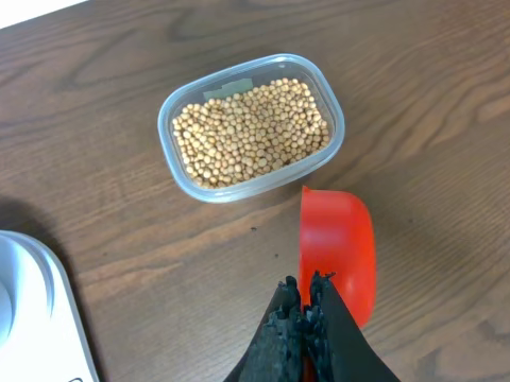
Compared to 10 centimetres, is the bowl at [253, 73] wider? yes
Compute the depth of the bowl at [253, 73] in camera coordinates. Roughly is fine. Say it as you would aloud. thirty-three centimetres
